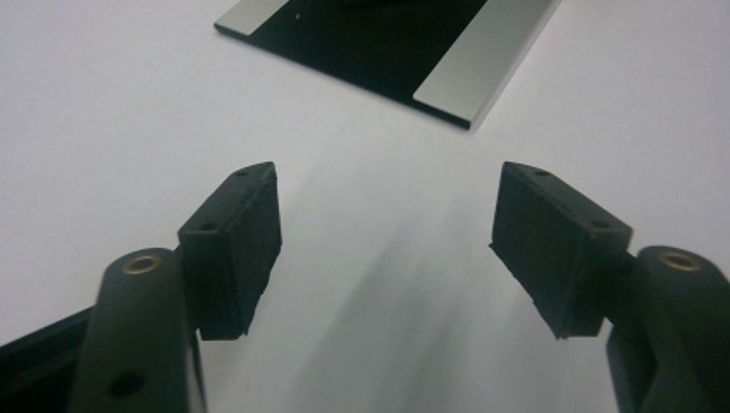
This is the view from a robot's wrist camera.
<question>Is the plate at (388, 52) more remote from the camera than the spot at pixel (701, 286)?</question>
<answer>yes</answer>
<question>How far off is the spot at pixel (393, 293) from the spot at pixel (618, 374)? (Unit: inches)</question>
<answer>2.9 inches</answer>
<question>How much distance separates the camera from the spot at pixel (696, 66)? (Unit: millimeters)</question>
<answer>172 millimeters</answer>
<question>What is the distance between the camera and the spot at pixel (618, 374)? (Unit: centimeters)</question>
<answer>6.8 centimeters</answer>
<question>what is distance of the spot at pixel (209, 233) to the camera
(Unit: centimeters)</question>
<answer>7.1 centimeters</answer>
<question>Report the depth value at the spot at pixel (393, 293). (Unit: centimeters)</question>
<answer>13.0 centimeters</answer>
